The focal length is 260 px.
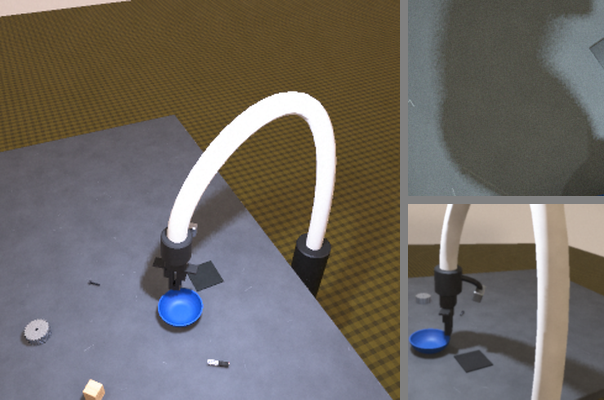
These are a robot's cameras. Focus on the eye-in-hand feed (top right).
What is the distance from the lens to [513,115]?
158mm

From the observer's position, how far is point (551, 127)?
0.495 feet

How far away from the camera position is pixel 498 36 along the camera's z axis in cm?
15.7

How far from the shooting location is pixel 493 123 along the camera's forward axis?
0.163m

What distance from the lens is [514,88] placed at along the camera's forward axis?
15.6 cm
